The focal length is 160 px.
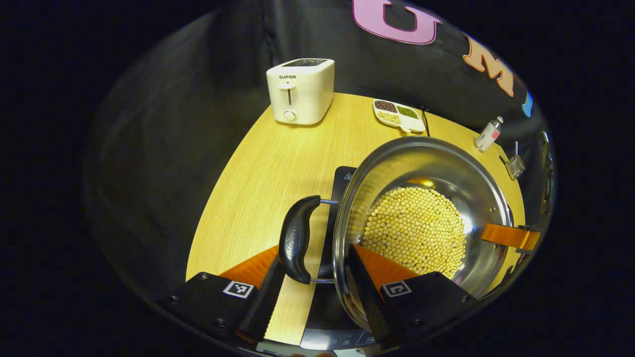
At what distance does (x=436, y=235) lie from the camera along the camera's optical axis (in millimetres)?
155

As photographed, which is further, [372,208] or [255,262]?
[372,208]

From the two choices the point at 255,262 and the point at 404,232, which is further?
the point at 404,232

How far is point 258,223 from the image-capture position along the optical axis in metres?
0.227

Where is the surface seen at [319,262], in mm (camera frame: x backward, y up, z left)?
(-191, -126, -3)

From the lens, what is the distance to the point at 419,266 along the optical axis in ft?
0.438

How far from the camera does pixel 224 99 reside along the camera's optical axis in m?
0.277

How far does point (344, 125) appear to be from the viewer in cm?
37.2

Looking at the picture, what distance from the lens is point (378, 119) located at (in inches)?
15.69

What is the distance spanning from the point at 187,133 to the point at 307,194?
0.273m

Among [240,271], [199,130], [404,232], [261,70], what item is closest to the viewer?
[240,271]

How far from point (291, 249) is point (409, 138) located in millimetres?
169

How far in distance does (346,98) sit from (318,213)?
1.458 feet

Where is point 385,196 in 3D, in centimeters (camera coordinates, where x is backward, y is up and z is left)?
(-18.9, -2.1, -8.7)

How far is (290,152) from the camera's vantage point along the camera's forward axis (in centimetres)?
31.4

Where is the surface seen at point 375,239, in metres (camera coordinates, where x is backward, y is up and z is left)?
(-0.160, -0.075, -0.065)

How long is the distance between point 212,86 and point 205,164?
0.199m

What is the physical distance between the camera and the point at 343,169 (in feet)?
0.754

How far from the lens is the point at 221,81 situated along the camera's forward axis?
0.776 ft

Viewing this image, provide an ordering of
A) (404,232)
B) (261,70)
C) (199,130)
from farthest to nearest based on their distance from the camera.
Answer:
(261,70)
(199,130)
(404,232)

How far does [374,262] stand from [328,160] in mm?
236

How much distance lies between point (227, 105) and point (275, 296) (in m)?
0.412

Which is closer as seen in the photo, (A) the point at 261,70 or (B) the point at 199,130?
(B) the point at 199,130
